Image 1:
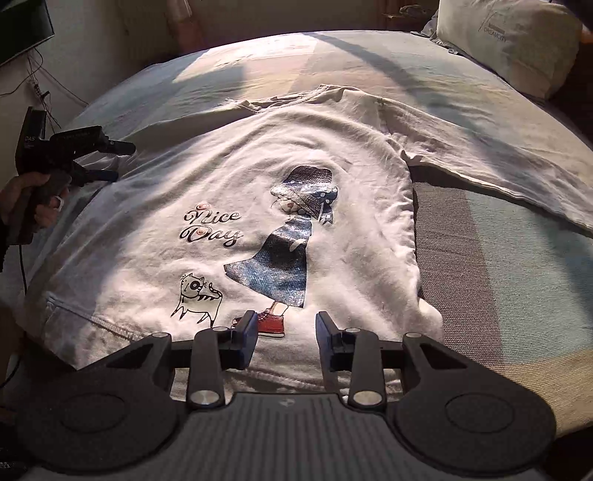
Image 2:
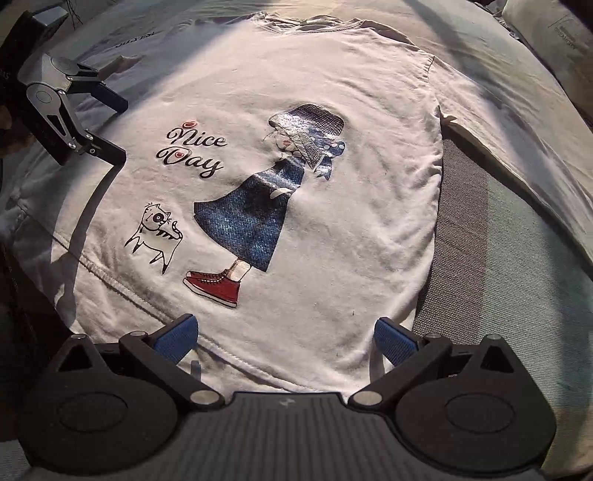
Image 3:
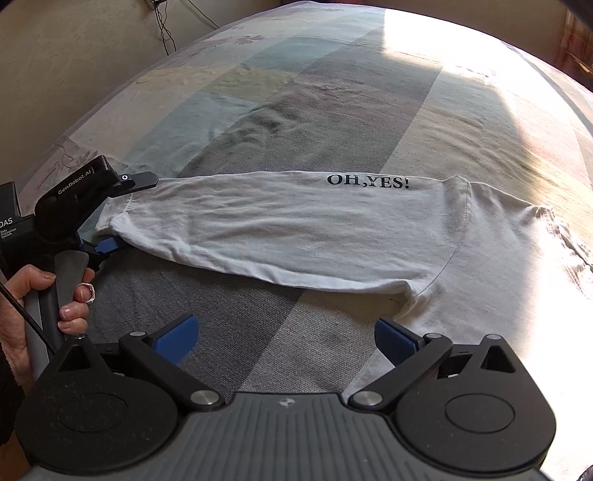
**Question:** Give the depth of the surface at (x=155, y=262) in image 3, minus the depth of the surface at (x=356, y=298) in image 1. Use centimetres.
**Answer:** 9.4 centimeters

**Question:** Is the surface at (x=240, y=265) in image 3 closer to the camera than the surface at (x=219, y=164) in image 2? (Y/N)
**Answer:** N

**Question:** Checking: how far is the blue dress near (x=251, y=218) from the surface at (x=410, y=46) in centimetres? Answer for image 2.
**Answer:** roughly 35.1 centimeters

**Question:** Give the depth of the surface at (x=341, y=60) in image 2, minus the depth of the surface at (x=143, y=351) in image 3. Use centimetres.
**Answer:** 19.2 centimeters

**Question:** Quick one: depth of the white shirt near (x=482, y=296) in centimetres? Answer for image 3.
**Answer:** roughly 20.7 centimeters

